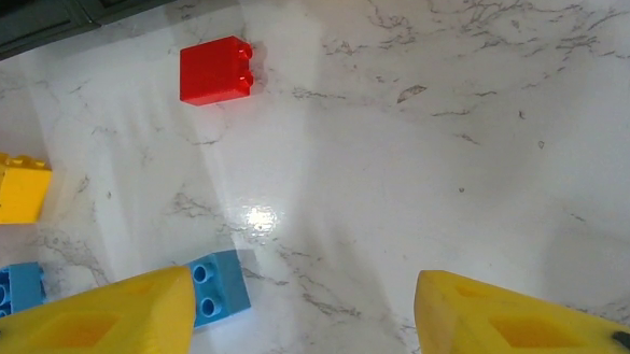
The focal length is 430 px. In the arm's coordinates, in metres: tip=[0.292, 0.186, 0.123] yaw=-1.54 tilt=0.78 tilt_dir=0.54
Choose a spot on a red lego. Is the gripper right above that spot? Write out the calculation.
Red lego: pixel (214, 67)
Spot straight below the gripper: (412, 258)
Gap right in the picture ≈ -0.099 m
Gap up in the picture ≈ 0.100 m
Picture right, in the arm's axes = (cos(yaw), sin(yaw)) = (cos(-1.54), sin(-1.54)) = (0.031, -1.000)
Picture up, in the arm's axes = (-sin(yaw), cos(yaw)) = (1.000, 0.031)
Move = gap right · picture right + gap up · picture up = -0.099 · (0.031, -1.000) + 0.100 · (1.000, 0.031) = (0.097, 0.102) m
Target = tip + move = (0.292, 0.186) + (0.097, 0.102) = (0.389, 0.288) m
Distance to move = √(0.097² + 0.102²) = 0.141 m
Lined up (within 0.02 m)? 0.141 ≥ 0.02, so no
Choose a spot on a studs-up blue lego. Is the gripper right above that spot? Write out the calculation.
Studs-up blue lego: pixel (12, 289)
Spot straight below the gripper: (412, 258)
Gap right in the picture ≈ -0.246 m
Gap up in the picture ≈ -0.026 m
Picture right, in the arm's axes = (cos(yaw), sin(yaw)) = (cos(-1.54), sin(-1.54)) = (0.031, -1.000)
Picture up, in the arm's axes = (-sin(yaw), cos(yaw)) = (1.000, 0.031)
Move = gap right · picture right + gap up · picture up = -0.246 · (0.031, -1.000) + (-0.026) · (1.000, 0.031) = (-0.034, 0.245) m
Target = tip + move = (0.292, 0.186) + (-0.034, 0.245) = (0.258, 0.431) m
Distance to move = √((-0.034)² + 0.245²) = 0.247 m
Lined up (within 0.02 m)? 0.247 ≥ 0.02, so no
